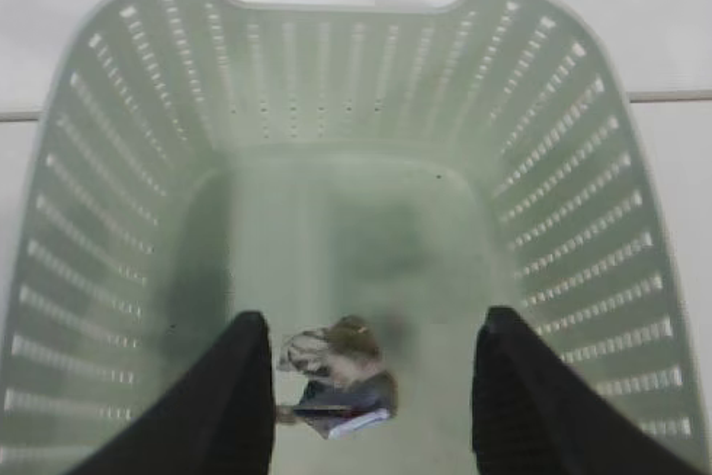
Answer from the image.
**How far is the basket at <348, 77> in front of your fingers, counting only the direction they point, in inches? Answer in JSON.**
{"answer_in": 5.2}

